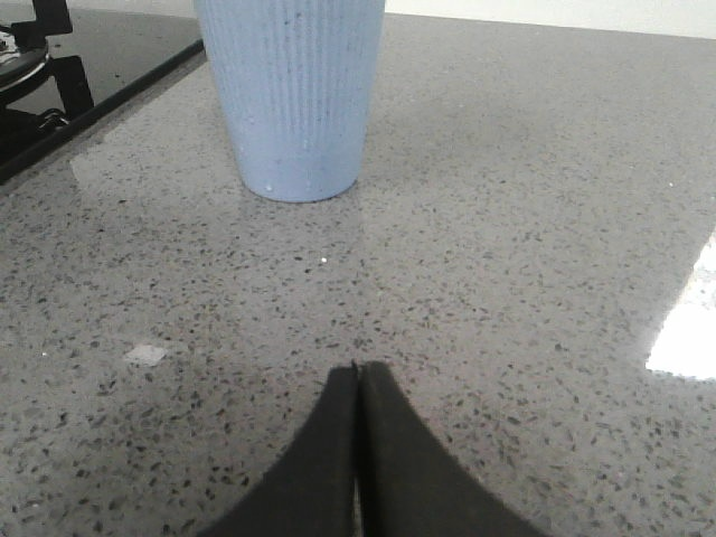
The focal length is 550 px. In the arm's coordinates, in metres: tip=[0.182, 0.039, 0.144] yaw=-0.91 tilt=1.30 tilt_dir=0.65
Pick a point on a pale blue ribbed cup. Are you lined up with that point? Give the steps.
Pale blue ribbed cup: pixel (292, 96)
Going straight down, the gripper lands at: (366, 493)
Gap right in the image ≈ -0.023 m
Gap up in the image ≈ 0.130 m
Image right, in the arm's axes = (cos(yaw), sin(yaw)) = (cos(-0.91), sin(-0.91)) = (0.614, -0.790)
Image up, in the arm's axes = (-sin(yaw), cos(yaw)) = (0.790, 0.614)
Move = gap right × image right + gap up × image up = -0.023 × (0.614, -0.790) + 0.130 × (0.790, 0.614) = (0.089, 0.098) m
New position = tip + move = (0.182, 0.039) + (0.089, 0.098) = (0.271, 0.137) m
Distance to move = √(0.089² + 0.098²) = 0.132 m
Lined up (within 0.02 m)? 0.132 ≥ 0.02, so no
